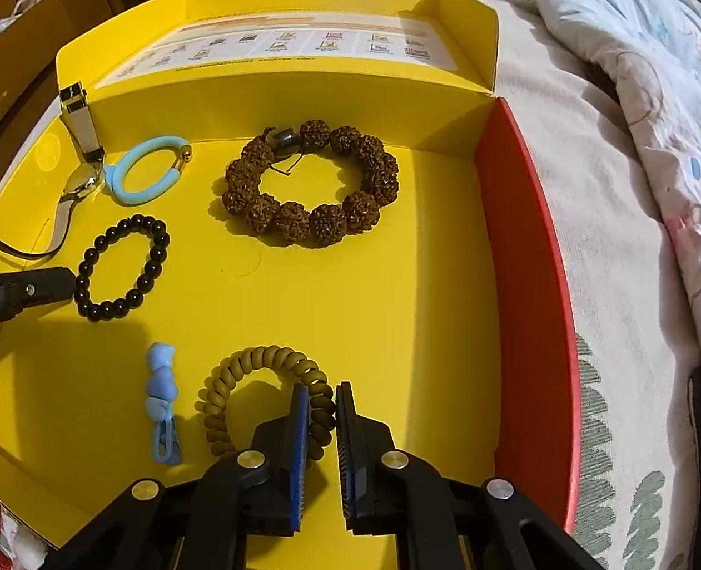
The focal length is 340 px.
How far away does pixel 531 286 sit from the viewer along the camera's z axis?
0.130 m

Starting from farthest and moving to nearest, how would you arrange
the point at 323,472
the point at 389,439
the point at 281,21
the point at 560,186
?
the point at 281,21, the point at 560,186, the point at 323,472, the point at 389,439

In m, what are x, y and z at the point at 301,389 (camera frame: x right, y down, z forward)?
(-0.016, 0.035, 0.110)

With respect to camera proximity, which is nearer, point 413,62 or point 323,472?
point 323,472

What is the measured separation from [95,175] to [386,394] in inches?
9.97

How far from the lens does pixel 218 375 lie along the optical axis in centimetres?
13.9

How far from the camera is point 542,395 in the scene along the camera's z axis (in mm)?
107

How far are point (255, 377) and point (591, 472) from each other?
178 mm

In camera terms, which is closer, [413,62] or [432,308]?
[432,308]

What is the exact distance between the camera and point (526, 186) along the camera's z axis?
0.459 ft

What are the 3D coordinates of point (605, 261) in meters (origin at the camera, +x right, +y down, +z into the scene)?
(0.172, -0.019, 0.185)

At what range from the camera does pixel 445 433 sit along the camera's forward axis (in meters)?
0.132

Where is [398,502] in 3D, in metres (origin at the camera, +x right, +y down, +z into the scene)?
(0.012, 0.049, 0.066)

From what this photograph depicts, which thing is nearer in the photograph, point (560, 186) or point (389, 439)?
point (389, 439)

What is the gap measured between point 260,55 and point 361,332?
7.64 inches

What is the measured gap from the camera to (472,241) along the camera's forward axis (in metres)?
0.179

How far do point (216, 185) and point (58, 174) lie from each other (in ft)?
0.512

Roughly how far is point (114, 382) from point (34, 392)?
6.9cm

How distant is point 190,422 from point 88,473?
68mm

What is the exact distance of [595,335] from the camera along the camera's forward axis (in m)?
0.161

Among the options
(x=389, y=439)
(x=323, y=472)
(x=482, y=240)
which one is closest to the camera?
(x=389, y=439)

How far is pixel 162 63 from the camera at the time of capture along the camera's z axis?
0.202 meters

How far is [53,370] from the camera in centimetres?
13.6
